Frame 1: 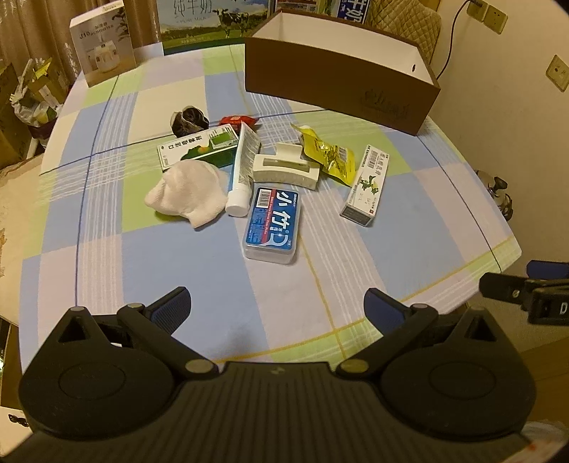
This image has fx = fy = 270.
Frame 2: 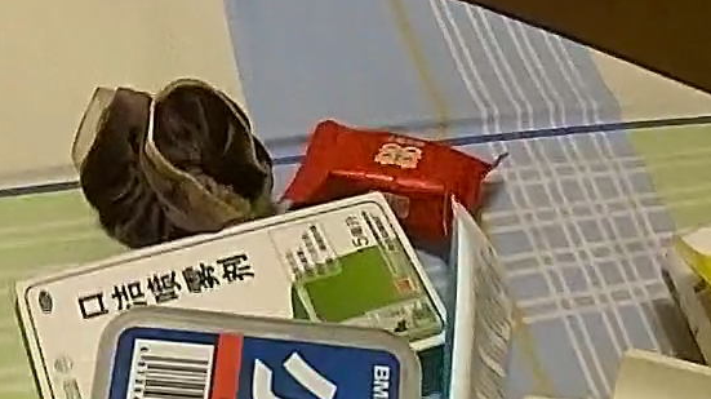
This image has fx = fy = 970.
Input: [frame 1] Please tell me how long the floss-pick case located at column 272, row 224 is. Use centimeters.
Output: I make the floss-pick case located at column 272, row 224 about 8.4 cm.
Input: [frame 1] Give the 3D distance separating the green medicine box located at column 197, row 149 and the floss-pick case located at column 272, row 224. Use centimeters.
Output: Best guess: 15.5 cm.
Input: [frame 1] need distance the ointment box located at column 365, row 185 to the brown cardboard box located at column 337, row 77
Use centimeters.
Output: Close to 20.6 cm.
